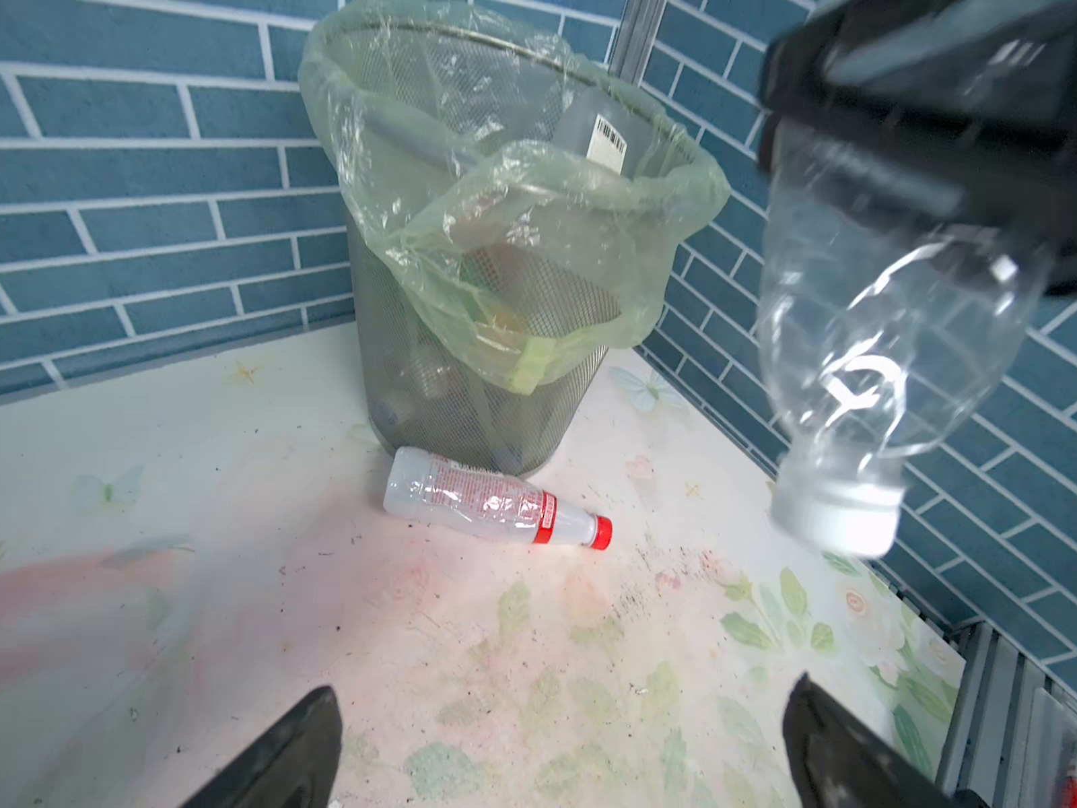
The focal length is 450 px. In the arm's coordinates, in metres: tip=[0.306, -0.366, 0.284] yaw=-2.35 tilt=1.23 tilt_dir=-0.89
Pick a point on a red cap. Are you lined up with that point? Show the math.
Red cap: pixel (601, 523)
Where the gripper would land, going straight down: below the image
Error right in the image ≈ 0.117 m
Error up in the image ≈ 0.213 m
Image right, in the arm's axes = (cos(yaw), sin(yaw)) = (cos(-2.35), sin(-2.35)) = (-0.703, -0.711)
Image up, in the arm's axes = (-sin(yaw), cos(yaw)) = (0.711, -0.703)
Move = error right * image right + error up * image up = 0.117 * (-0.703, -0.711) + 0.213 * (0.711, -0.703) = (0.069, -0.233) m
Goal = tip + move = (0.306, -0.366) + (0.069, -0.233) = (0.375, -0.599) m
Distance to move = sqrt(0.069^2 + (-0.233)^2) = 0.243 m
Lined up (within 0.02 m)? 0.243 >= 0.02, so no
